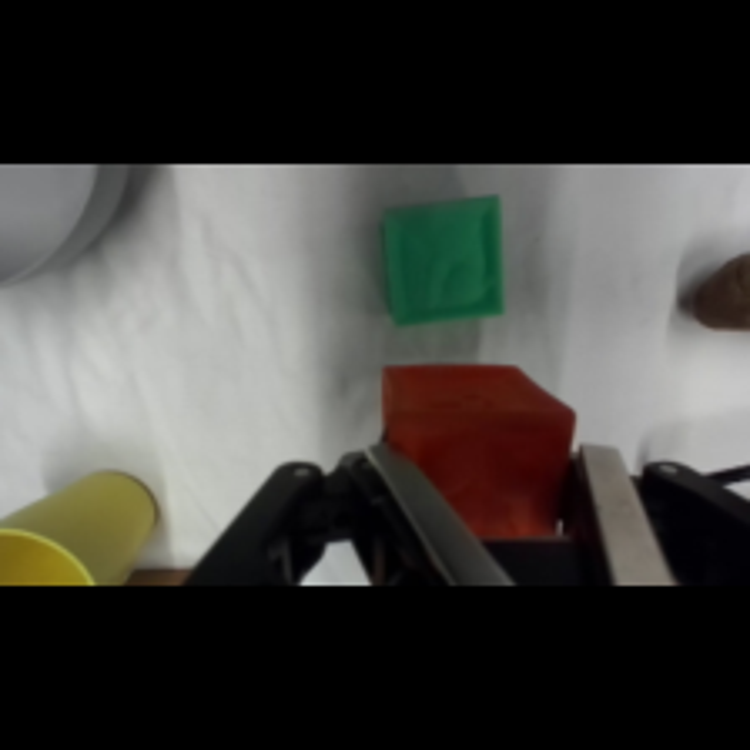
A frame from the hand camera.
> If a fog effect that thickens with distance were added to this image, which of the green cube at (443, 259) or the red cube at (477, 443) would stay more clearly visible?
The red cube
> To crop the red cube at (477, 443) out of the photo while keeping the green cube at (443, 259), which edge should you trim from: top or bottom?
Bottom
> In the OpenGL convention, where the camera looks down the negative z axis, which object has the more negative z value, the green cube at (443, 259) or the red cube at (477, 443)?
The green cube
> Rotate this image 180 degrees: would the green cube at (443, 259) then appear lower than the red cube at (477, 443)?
Yes
